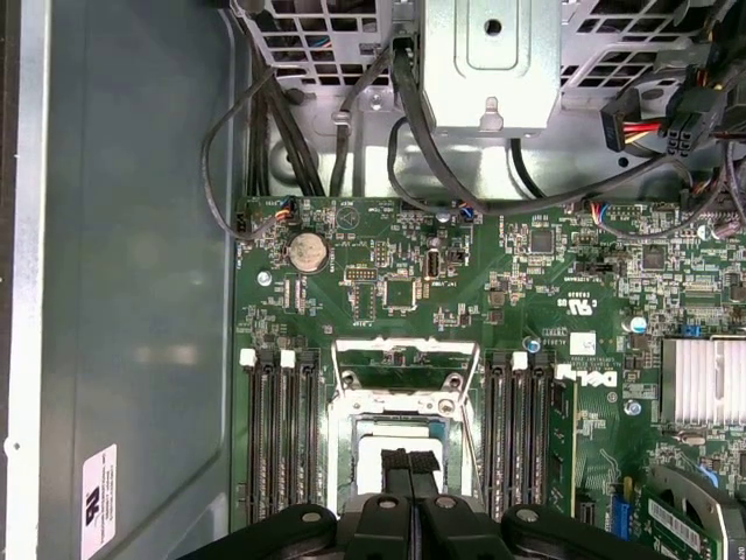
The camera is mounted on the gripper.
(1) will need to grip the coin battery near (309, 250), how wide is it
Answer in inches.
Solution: 0.9
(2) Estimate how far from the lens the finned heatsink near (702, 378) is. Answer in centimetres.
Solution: 22.8
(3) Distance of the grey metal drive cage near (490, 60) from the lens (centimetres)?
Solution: 16.2
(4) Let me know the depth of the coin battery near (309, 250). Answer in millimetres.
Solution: 241
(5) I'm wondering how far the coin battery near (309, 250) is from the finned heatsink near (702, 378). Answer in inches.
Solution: 8.2
